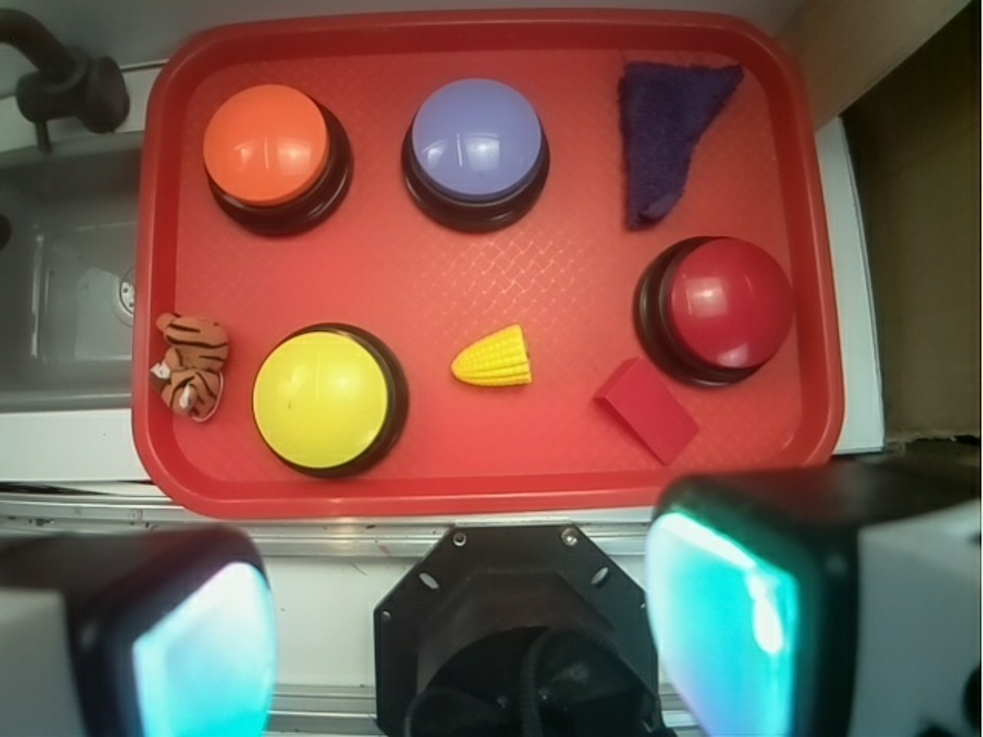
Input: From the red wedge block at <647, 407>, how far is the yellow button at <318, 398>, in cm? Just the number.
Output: 17.9
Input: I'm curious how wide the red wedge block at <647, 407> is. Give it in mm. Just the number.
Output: 32
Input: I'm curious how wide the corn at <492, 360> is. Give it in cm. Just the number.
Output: 2.9
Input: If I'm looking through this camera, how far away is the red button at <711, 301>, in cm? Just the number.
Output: 26.8
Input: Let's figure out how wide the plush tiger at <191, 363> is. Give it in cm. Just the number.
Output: 3.4
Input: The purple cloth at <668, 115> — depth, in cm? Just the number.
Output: 29.3
